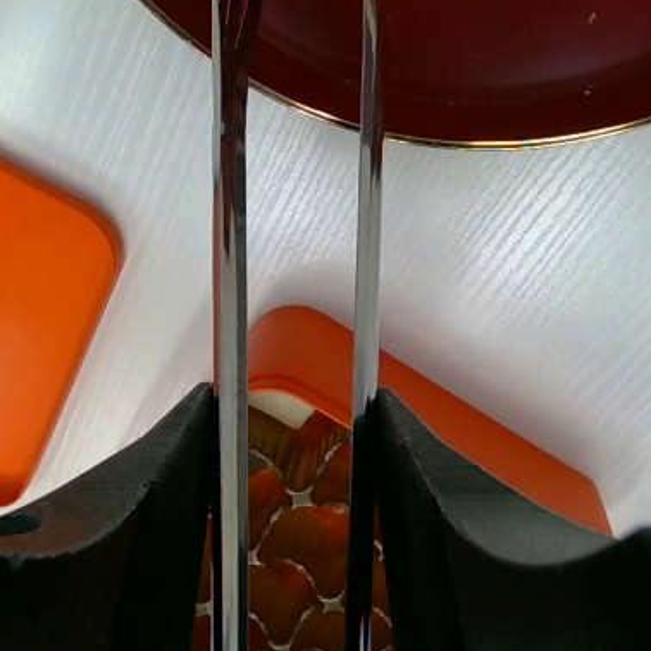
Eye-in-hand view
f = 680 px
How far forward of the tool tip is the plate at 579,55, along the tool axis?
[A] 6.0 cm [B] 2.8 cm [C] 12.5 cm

C

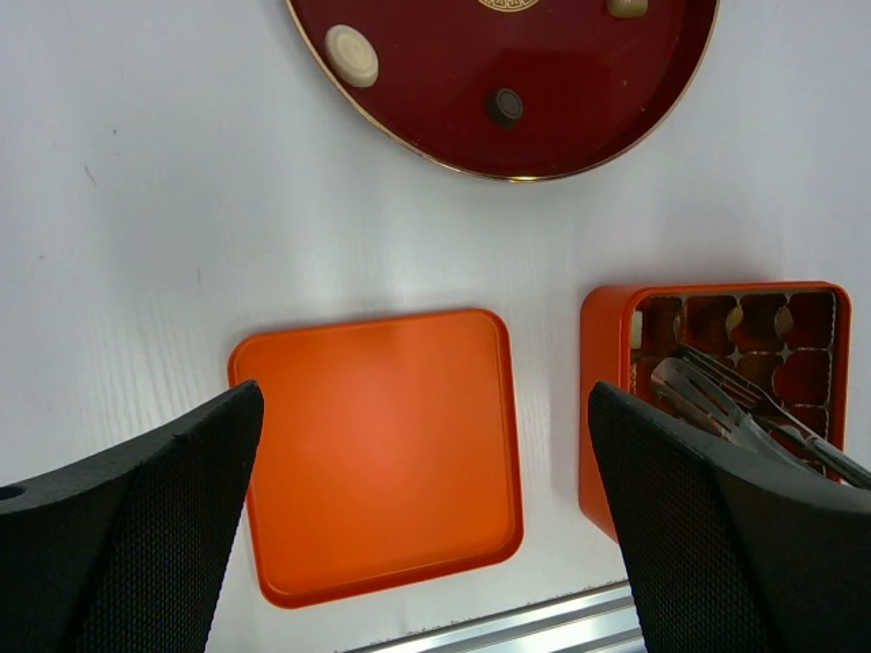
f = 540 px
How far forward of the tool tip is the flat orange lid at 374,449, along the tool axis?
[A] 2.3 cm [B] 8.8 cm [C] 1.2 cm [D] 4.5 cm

B

